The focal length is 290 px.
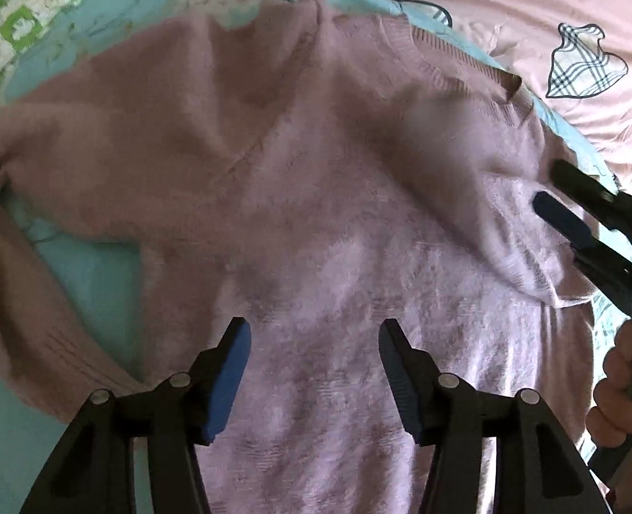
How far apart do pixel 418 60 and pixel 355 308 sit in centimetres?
22.7

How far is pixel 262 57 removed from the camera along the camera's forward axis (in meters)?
0.165

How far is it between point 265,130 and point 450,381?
0.543ft

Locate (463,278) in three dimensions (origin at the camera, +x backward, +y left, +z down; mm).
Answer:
(-203, -113, 17)

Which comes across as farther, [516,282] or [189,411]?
[516,282]

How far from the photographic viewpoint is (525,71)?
0.929ft

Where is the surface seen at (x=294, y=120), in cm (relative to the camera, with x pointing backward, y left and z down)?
(-17.4, 1.4, -8.9)

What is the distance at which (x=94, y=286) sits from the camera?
5.31 inches

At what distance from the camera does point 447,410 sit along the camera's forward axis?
6.6cm

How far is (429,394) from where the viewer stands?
0.240 feet

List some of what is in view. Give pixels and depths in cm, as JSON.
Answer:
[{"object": "sweater", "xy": [320, 195], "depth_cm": 17.9}, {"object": "turquoise sheet", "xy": [84, 257], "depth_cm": 13.5}]

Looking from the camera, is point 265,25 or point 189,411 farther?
point 265,25

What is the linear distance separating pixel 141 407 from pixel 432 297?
0.598ft

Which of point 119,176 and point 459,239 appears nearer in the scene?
point 119,176

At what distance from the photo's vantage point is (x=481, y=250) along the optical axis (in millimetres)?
203

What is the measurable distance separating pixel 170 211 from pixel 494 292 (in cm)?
24.9

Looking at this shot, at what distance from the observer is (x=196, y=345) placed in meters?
0.145

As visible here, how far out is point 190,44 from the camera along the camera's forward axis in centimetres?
15.2
